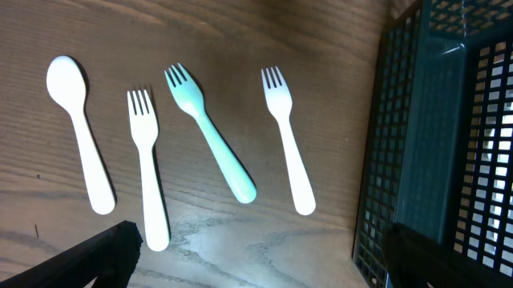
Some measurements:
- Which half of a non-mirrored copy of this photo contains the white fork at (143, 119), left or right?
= left
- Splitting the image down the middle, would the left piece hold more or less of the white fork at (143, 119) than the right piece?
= more
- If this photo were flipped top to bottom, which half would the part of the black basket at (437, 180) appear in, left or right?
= right
